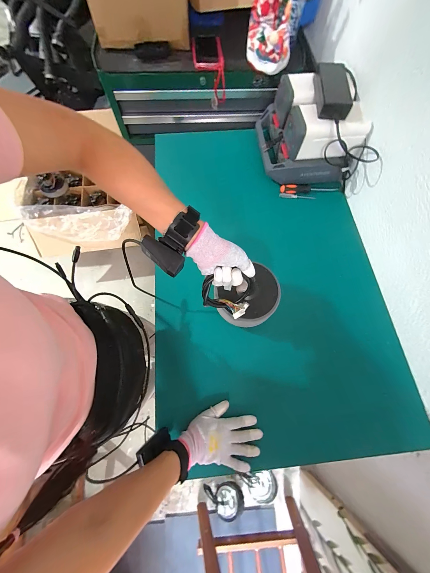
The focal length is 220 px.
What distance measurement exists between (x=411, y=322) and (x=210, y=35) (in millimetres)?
1067

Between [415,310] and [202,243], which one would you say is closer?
[202,243]

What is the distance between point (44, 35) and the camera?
1.040 m

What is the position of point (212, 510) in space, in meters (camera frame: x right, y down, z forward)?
(-0.011, 1.044, 1.005)

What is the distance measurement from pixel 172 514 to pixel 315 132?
1.592 meters

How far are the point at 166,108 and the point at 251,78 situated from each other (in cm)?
30.0

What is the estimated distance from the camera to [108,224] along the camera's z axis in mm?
1086

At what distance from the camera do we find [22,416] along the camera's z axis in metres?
0.165

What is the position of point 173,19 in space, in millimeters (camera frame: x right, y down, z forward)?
(-124, -792, 641)

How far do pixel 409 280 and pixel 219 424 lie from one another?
53.6 centimetres

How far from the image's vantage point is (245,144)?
0.821 metres

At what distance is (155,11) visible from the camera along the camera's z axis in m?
0.611

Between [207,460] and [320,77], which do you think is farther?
[320,77]

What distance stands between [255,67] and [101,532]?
1086 mm

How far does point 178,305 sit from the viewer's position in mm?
560

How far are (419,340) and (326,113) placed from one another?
0.594 metres

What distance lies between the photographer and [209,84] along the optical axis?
2.314 feet

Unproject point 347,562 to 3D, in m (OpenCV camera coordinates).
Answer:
(0.426, 0.887, 0.694)

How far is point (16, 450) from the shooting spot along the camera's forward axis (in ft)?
0.508

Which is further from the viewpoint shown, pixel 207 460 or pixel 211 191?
pixel 211 191

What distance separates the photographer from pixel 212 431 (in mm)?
437

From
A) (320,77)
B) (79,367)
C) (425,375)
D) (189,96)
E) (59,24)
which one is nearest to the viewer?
(79,367)

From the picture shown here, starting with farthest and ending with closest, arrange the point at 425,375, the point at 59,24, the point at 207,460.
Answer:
the point at 59,24 > the point at 425,375 > the point at 207,460
